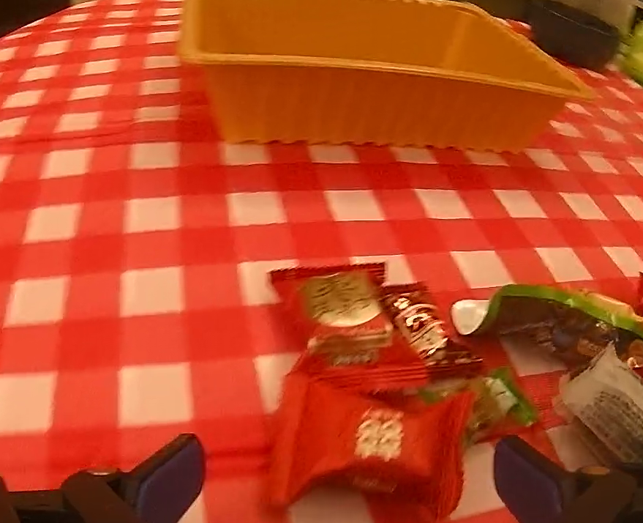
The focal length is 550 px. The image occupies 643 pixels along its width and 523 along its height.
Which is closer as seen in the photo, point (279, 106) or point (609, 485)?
point (609, 485)

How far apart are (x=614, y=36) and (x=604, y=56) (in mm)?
32

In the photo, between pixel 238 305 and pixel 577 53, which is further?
pixel 577 53

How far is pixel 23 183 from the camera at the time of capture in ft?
0.95

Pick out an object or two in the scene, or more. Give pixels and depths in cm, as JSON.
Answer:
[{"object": "orange plastic basket", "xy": [366, 88], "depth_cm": 31.2}, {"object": "red packet", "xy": [374, 455], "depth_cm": 16.3}]

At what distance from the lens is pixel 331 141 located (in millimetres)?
349

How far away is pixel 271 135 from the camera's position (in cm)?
33.6

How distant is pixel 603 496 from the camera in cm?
8.0

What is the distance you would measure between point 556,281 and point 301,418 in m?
0.17

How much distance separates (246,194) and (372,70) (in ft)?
0.33

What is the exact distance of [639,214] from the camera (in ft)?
1.16

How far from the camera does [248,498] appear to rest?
0.567 ft

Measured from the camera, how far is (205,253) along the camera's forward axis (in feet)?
0.86

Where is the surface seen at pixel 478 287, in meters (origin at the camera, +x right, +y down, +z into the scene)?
(0.079, 0.012, 0.269)

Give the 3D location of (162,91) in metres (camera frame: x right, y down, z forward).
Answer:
(-0.121, -0.129, 0.388)

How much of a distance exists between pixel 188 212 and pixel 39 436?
144 mm

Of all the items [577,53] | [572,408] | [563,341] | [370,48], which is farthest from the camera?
[577,53]

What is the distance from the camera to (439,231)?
0.987 ft
